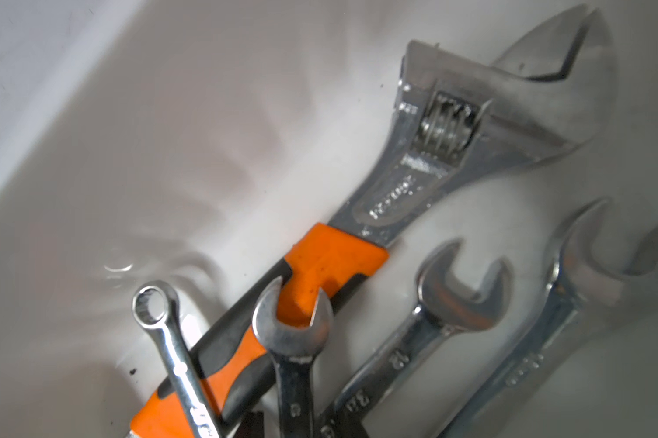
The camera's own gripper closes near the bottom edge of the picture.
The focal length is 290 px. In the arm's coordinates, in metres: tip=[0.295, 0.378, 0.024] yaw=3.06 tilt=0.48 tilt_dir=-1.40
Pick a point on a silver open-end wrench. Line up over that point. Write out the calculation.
Silver open-end wrench: pixel (593, 298)
Spot straight below the gripper: (296, 427)
Error right in the image ≈ 0.090 m
Error up in the image ≈ 0.040 m
Image right, in the arm's axes = (cos(yaw), sin(yaw)) = (cos(3.06), sin(3.06)) = (-0.997, 0.082)
Image up, in the arm's axes = (-sin(yaw), cos(yaw)) = (-0.082, -0.997)
Move = error right × image right + error up × image up = 0.090 × (-0.997, 0.082) + 0.040 × (-0.082, -0.997) = (-0.093, -0.033) m
New position = tip + move = (0.295, 0.378) + (-0.093, -0.033) = (0.202, 0.345) m
Distance to move = √((-0.093)² + (-0.033)²) = 0.099 m
Lined up to begin with (within 0.02 m)? 0.099 ≥ 0.02, so no
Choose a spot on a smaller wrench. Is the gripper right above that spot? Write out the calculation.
Smaller wrench: pixel (293, 346)
Spot straight below the gripper: (296, 427)
Error right in the image ≈ 0.001 m
Error up in the image ≈ 0.028 m
Image right, in the arm's axes = (cos(yaw), sin(yaw)) = (cos(3.06), sin(3.06)) = (-0.997, 0.082)
Image up, in the arm's axes = (-sin(yaw), cos(yaw)) = (-0.082, -0.997)
Move = error right × image right + error up × image up = 0.001 × (-0.997, 0.082) + 0.028 × (-0.082, -0.997) = (-0.003, -0.028) m
New position = tip + move = (0.295, 0.378) + (-0.003, -0.028) = (0.292, 0.350) m
Distance to move = √((-0.003)² + (-0.028)²) = 0.028 m
Lined up (within 0.02 m)? 0.028 ≥ 0.02, so no
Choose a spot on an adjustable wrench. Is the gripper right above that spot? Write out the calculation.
Adjustable wrench: pixel (483, 120)
Spot straight below the gripper: (296, 427)
Error right in the image ≈ 0.053 m
Error up in the image ≈ 0.088 m
Image right, in the arm's axes = (cos(yaw), sin(yaw)) = (cos(3.06), sin(3.06)) = (-0.997, 0.082)
Image up, in the arm's axes = (-sin(yaw), cos(yaw)) = (-0.082, -0.997)
Move = error right × image right + error up × image up = 0.053 × (-0.997, 0.082) + 0.088 × (-0.082, -0.997) = (-0.060, -0.083) m
New position = tip + move = (0.295, 0.378) + (-0.060, -0.083) = (0.235, 0.295) m
Distance to move = √((-0.060)² + (-0.083)²) = 0.102 m
Lined up (within 0.02 m)? 0.102 ≥ 0.02, so no
